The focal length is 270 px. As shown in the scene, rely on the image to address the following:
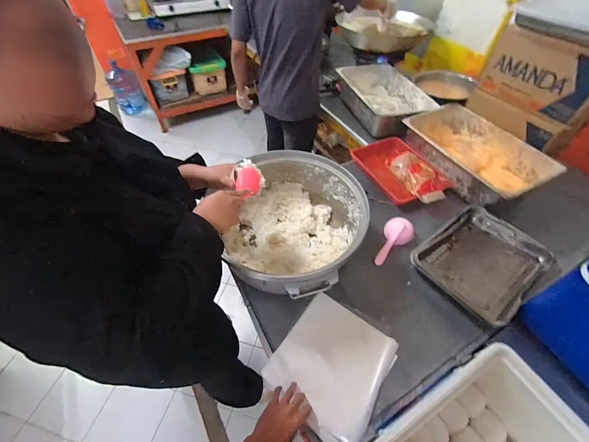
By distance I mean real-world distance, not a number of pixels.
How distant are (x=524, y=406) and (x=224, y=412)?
116.4 centimetres

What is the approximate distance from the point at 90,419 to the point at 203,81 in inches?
98.82

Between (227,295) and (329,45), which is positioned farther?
(329,45)

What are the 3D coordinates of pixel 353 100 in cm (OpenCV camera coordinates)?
(30.9, -63.7, 144.0)

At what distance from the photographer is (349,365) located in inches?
27.89

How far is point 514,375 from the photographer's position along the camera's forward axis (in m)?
0.61

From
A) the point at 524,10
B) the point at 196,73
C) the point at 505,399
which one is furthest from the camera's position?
the point at 196,73

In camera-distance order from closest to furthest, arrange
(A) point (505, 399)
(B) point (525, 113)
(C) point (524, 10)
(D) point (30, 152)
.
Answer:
(D) point (30, 152) < (A) point (505, 399) < (B) point (525, 113) < (C) point (524, 10)

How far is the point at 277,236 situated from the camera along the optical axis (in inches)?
35.10

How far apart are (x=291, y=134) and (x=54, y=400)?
5.643 feet

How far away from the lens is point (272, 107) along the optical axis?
134.8 cm

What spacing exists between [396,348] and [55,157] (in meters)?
0.86

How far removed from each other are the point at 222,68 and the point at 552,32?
230.1cm

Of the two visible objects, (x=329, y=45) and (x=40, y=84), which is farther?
(x=329, y=45)

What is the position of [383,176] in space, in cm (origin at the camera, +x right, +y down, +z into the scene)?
(37.6, -18.8, 115.5)

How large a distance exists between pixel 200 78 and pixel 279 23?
5.323 feet

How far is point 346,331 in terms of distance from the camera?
29.70 inches

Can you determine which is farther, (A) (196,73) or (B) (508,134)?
(A) (196,73)

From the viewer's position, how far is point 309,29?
1135mm

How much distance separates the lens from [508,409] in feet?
2.18

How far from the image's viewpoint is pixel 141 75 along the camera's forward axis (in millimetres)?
2196

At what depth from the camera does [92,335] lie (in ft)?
1.85

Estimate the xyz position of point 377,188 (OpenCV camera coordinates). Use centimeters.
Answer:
(32.8, -12.8, 108.6)
